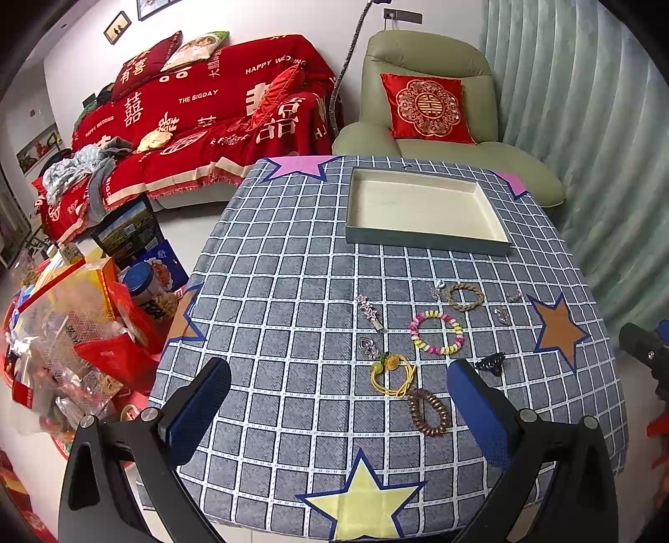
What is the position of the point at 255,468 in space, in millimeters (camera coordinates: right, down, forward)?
(-88, 196, 217)

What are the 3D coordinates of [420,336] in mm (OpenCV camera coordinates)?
(104, 63, 311)

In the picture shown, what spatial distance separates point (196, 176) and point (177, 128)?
0.700 meters

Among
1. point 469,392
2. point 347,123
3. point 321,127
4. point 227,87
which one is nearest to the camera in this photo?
point 469,392

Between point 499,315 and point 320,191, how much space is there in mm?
408

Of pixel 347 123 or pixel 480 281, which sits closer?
pixel 480 281

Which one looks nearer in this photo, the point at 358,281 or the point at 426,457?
the point at 426,457

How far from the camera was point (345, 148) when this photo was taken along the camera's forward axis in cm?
79.3

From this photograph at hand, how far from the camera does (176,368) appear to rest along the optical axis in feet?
0.924

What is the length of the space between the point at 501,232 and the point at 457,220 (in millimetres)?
90

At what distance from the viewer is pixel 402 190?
505 mm

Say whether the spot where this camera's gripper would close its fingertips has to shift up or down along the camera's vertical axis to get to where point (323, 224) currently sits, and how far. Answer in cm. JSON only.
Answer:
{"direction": "up", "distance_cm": 14.3}

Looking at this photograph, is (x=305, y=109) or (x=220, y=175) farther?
(x=220, y=175)

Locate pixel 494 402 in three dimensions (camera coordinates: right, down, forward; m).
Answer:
(0.056, 0.041, 0.073)

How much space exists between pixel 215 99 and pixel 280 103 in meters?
0.755

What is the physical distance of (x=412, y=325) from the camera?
313 millimetres

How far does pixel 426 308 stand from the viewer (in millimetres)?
334

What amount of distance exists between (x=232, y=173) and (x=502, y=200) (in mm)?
1049

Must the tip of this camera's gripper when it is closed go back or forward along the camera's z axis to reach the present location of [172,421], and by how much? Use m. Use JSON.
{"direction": "back", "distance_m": 0.067}

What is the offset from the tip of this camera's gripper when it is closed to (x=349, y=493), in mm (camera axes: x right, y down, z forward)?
(12, 178, 71)

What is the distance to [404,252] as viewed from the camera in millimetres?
399

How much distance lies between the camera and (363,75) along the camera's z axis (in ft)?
3.338

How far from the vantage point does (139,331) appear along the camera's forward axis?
0.430 meters

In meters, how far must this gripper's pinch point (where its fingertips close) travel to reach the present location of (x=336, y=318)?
0.200

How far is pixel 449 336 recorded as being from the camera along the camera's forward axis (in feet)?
1.010

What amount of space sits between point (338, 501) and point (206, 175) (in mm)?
1256

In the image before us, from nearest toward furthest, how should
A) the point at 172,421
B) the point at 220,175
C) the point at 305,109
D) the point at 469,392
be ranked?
the point at 172,421 → the point at 469,392 → the point at 305,109 → the point at 220,175
